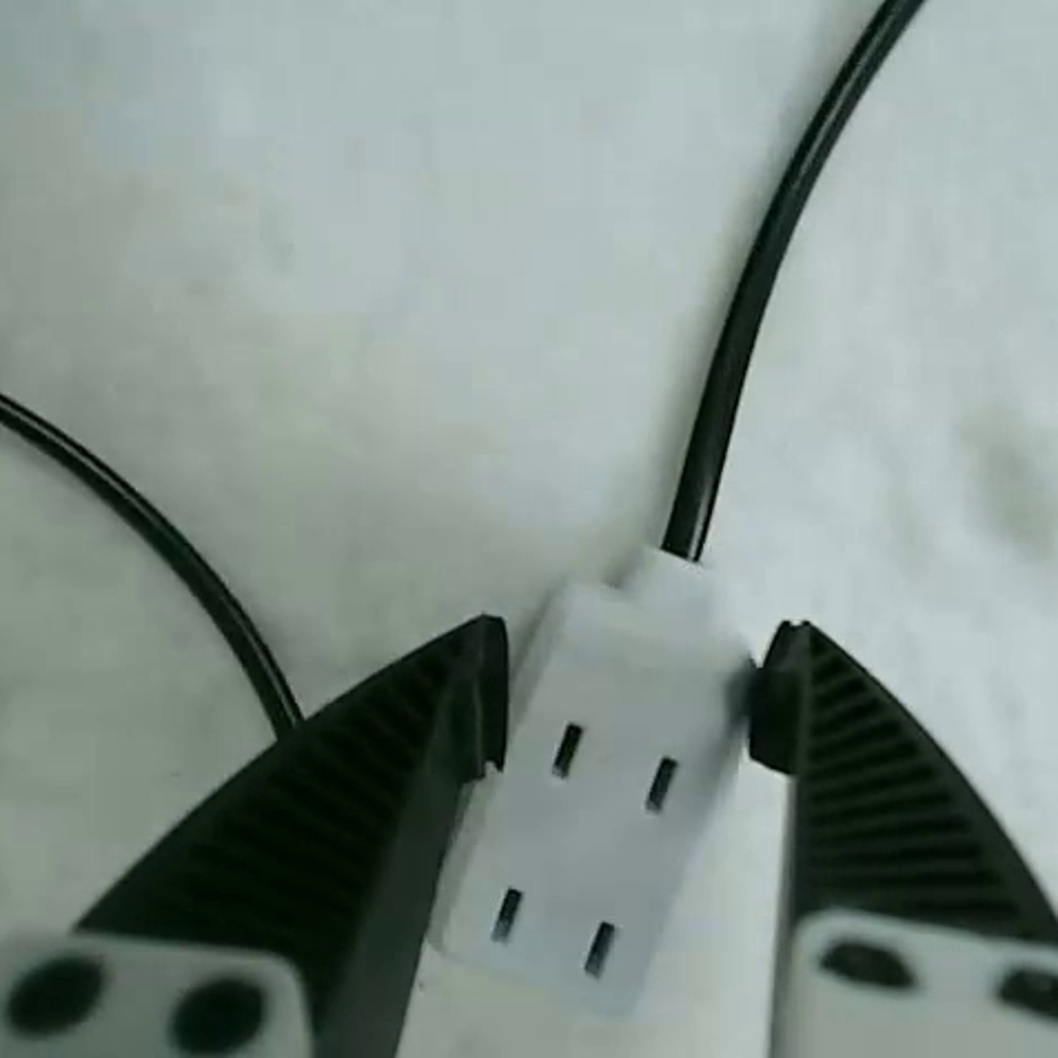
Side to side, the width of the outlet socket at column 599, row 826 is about 2.7cm.
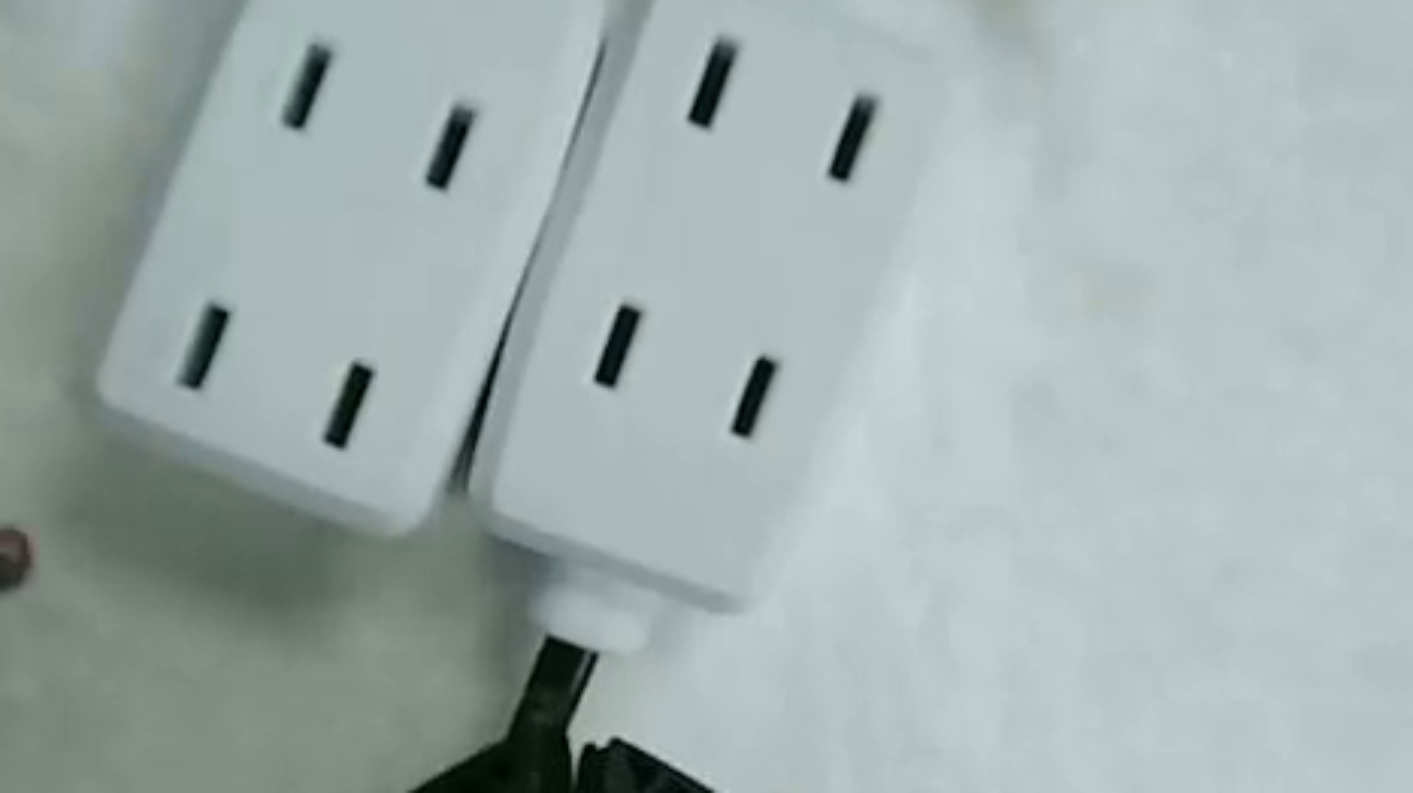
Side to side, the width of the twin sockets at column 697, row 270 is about 2.7cm.
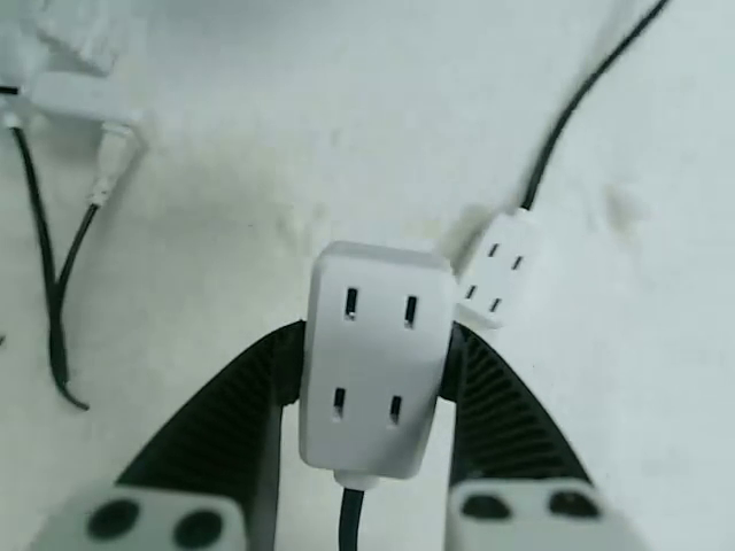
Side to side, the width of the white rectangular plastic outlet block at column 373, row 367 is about 3.3cm.
